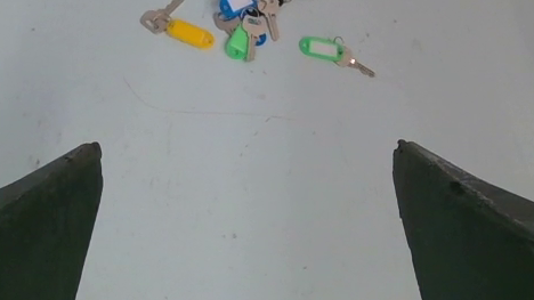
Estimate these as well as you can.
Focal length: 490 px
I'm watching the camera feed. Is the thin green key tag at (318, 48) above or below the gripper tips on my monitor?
In the image, the thin green key tag at (318, 48) is above the gripper tips.
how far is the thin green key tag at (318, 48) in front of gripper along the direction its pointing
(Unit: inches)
About 11.4 inches.
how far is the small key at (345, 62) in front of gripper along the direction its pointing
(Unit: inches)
About 11.0 inches.
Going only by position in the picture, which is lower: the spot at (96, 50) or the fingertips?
In the picture, the fingertips appear lower than the spot at (96, 50).
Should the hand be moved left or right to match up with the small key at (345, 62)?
Right.
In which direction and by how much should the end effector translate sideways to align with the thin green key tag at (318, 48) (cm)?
Best guess: 7.1 centimetres to the right.
